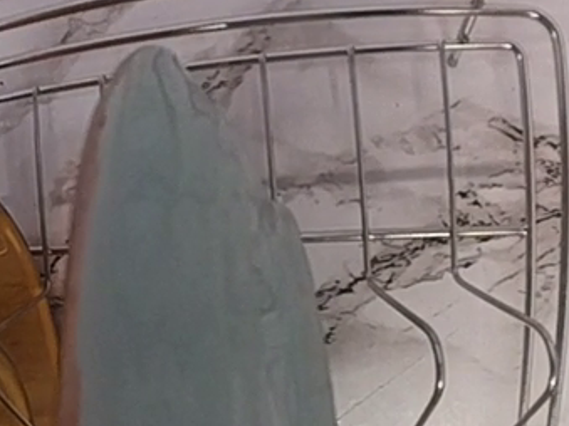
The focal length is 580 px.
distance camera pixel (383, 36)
about 21.0cm

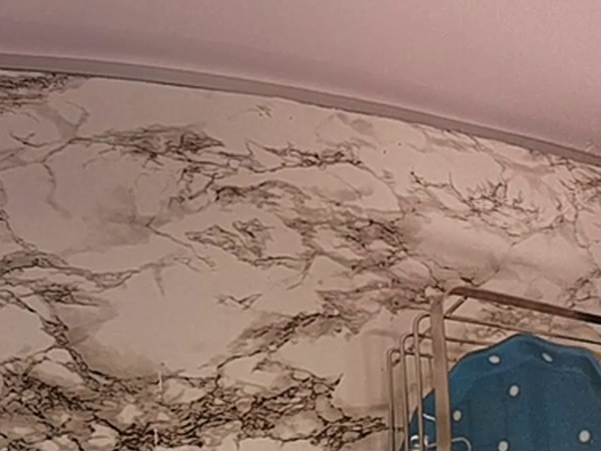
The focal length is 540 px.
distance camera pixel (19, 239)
about 35.5cm

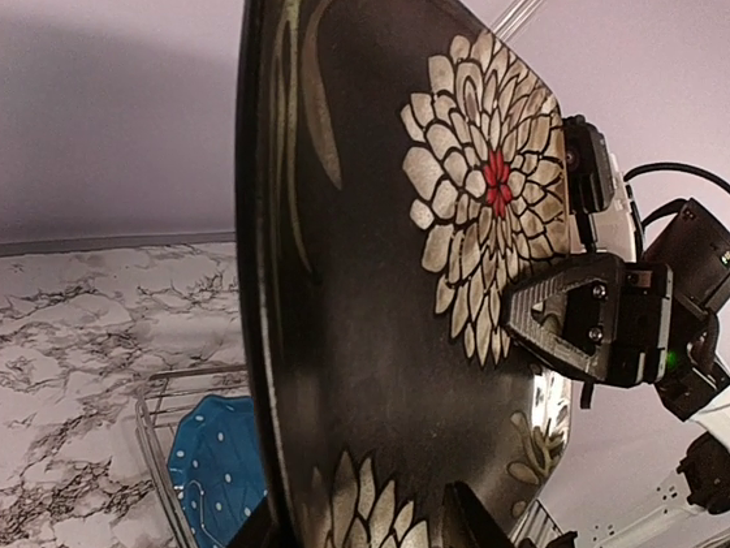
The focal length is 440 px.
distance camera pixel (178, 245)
about 63.5cm

